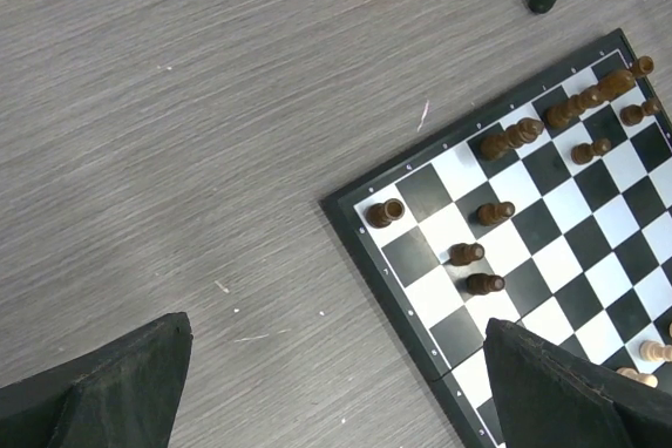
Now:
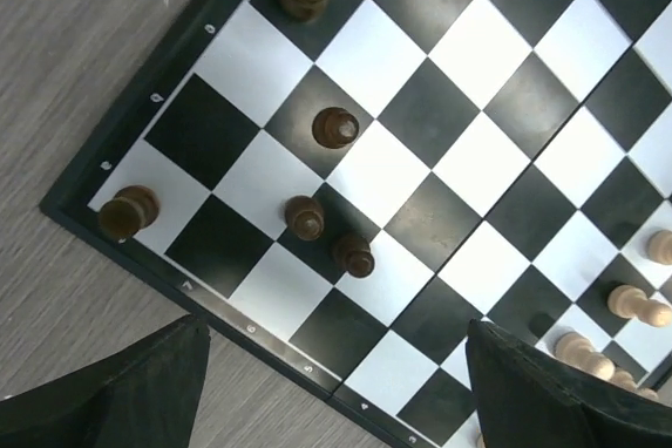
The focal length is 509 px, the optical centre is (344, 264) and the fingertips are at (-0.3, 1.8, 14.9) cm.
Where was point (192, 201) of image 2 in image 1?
[406, 225]
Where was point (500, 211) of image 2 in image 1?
[562, 293]
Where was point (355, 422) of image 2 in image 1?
[444, 411]
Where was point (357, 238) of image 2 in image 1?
[487, 277]
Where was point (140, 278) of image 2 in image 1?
[354, 260]
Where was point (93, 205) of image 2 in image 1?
[357, 207]
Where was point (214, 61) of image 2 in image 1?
[441, 161]
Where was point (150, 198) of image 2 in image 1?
[391, 213]
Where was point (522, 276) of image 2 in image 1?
[568, 339]
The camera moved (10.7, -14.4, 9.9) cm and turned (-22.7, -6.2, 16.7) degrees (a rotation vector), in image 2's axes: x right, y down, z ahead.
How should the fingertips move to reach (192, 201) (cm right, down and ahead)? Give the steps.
Match in image 1: (406, 225)
Lens distortion: small
With the camera's turn undone = (406, 225) rotated by (22.7, 6.2, -16.7) degrees = (426, -25)
Shift in x = 426 − 192 = 234 px
Pixels from centre = 426 − 344 = 82 px
Depth = (focal length × move right − pixels from centre × move ahead) / shift = (509 × 10.7 − 82 × 9.9) / 234 = (5446.3 − 811.8) / 234 = 4634.5 / 234 = 19.8 cm
Right of the camera = (x − centre x) × depth / focal length = (192 − 344) × 19.8 / 509 = -5.9 cm
Down from the camera = (y − centre y) × depth / focal length = (201 − 264) × 19.8 / 509 = -2.5 cm
Offset = (right, down, depth) − fingertips = (-5.9, -2.5, 19.8) − (-0.3, 1.8, 14.9) = (-5.6, -4.3, 4.9) cm
Is that point where the fingertips would close? no
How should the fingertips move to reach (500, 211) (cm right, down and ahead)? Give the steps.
Match in image 1: (562, 293)
Lens distortion: small
With the camera's turn undone = (562, 293) rotated by (22.7, 6.2, -16.7) degrees = (620, -3)
Shift in y = -3 − 211 = -214 px
Pixels from centre = -3 − 264 = -267 px
Depth = (focal length × move down − pixels from centre × move ahead) / shift = (509 × (-14.4) − (-267) × 9.9) / (-214) = (-7329.6 − (-2643.3)) / (-214) = -4686.3 / (-214) = 21.9 cm
Right of the camera = (x − centre x) × depth / focal length = (500 − 344) × 21.9 / 509 = 6.7 cm
Down from the camera = (y − centre y) × depth / focal length = (211 − 264) × 21.9 / 509 = -2.3 cm
Offset = (right, down, depth) − fingertips = (6.7, -2.3, 21.9) − (-0.3, 1.8, 14.9) = (7.0, -4.1, 7.0) cm
Is that point where the fingertips would close? no
